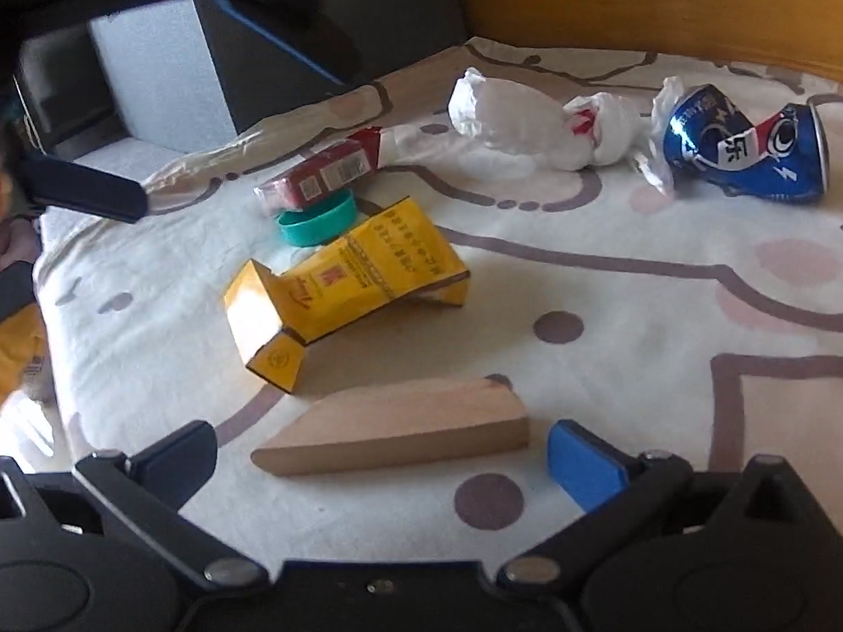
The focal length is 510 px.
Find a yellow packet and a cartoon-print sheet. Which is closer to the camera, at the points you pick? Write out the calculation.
Yellow packet: pixel (396, 253), depth ≈ 21.1 cm
Cartoon-print sheet: pixel (717, 328), depth ≈ 16.9 cm
Depths: 16.9 < 21.1
Closer to the camera: cartoon-print sheet
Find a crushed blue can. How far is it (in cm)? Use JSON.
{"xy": [778, 157], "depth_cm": 20.3}
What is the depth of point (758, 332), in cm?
16.1
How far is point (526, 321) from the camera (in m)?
0.202
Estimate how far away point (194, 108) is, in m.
0.534
